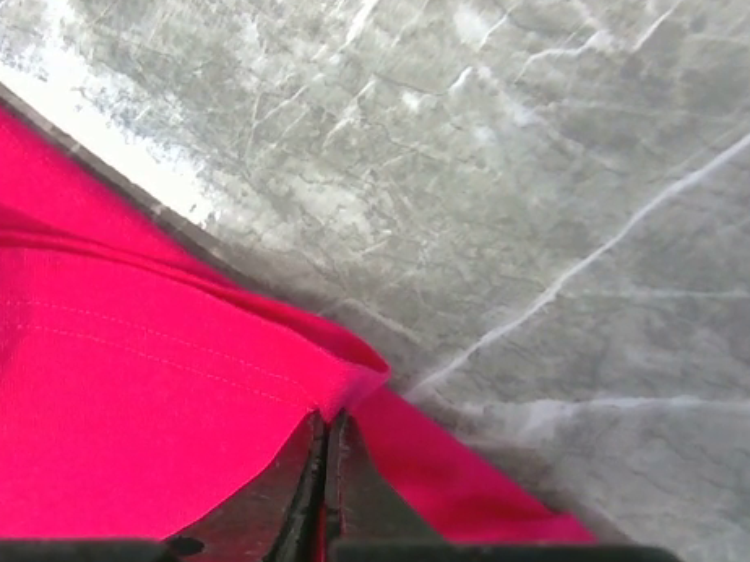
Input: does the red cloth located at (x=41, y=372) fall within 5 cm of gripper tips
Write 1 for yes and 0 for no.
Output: 0
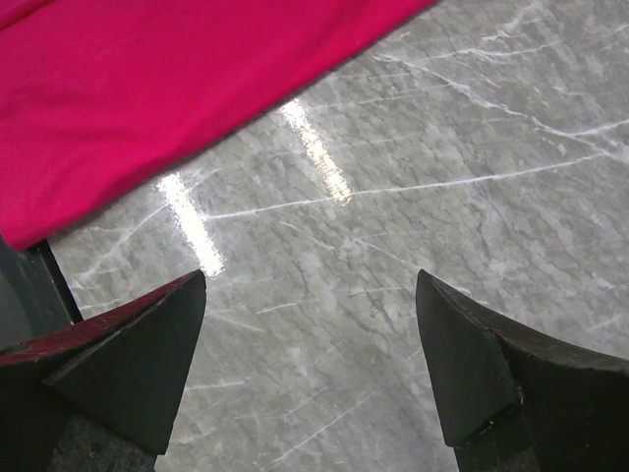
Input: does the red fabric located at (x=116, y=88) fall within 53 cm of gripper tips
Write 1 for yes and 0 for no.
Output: 1
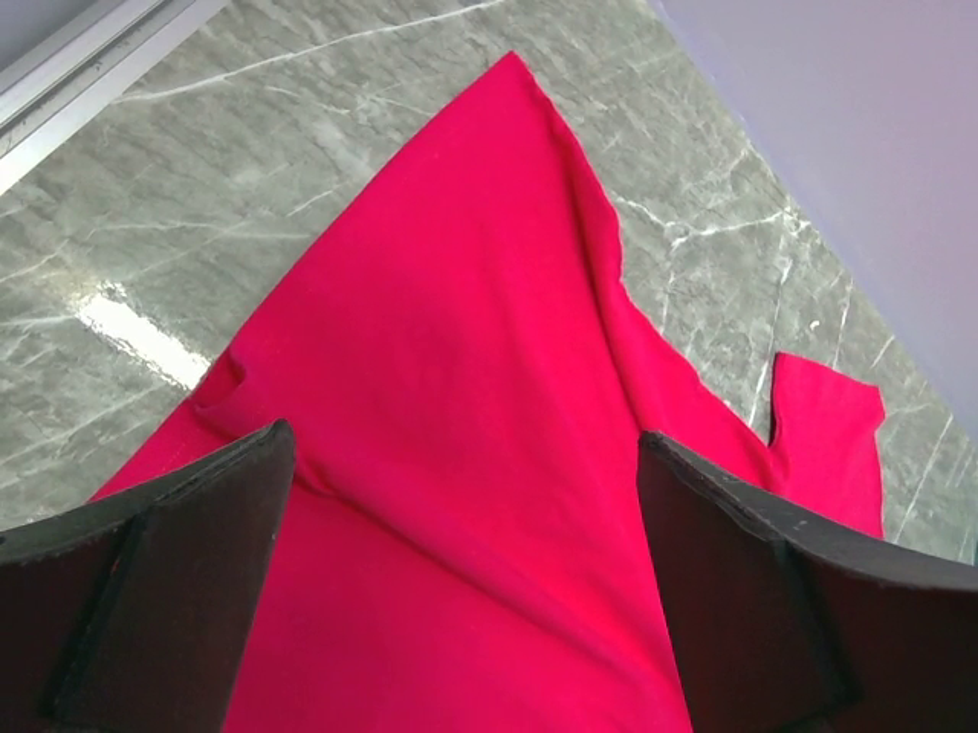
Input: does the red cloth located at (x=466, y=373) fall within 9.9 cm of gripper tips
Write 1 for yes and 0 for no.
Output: 0
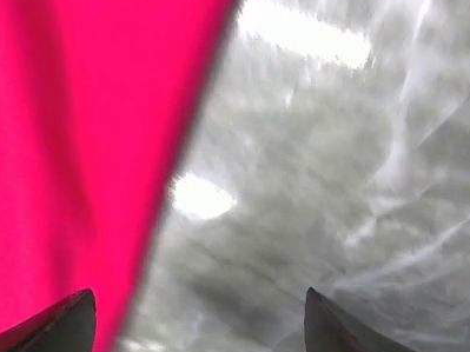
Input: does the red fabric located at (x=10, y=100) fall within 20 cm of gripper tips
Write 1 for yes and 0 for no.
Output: 1
